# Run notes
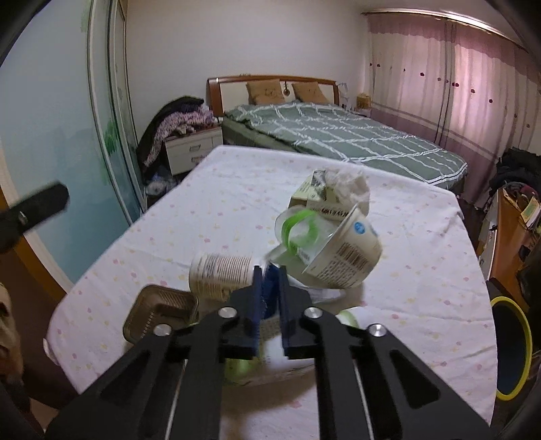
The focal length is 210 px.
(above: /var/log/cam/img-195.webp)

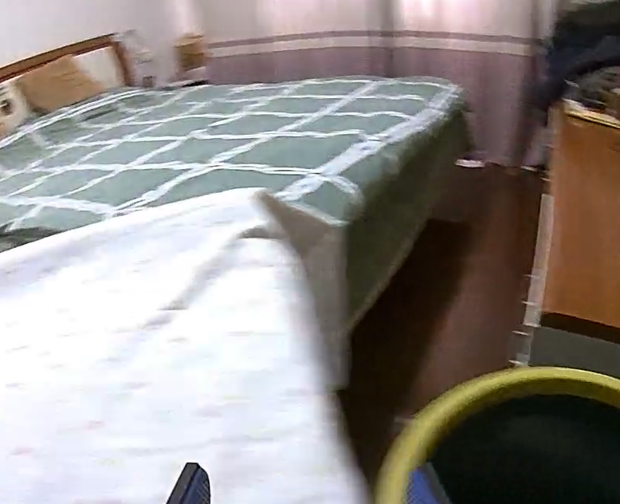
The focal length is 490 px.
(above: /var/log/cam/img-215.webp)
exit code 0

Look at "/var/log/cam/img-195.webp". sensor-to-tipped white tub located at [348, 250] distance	17.6 cm.
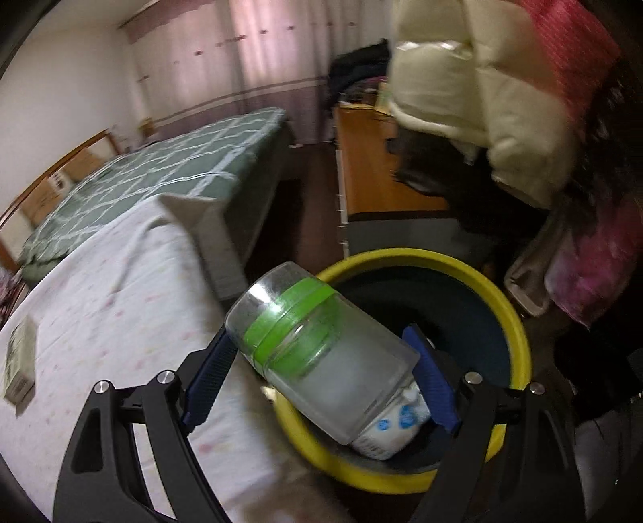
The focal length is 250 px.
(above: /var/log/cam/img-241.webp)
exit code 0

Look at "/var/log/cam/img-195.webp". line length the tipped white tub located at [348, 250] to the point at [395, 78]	348.6 cm.
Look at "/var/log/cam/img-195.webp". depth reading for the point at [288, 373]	12.1 cm.
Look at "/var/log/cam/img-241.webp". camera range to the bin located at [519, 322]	17.6 cm.
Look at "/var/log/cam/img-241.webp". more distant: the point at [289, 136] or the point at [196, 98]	The point at [196, 98].
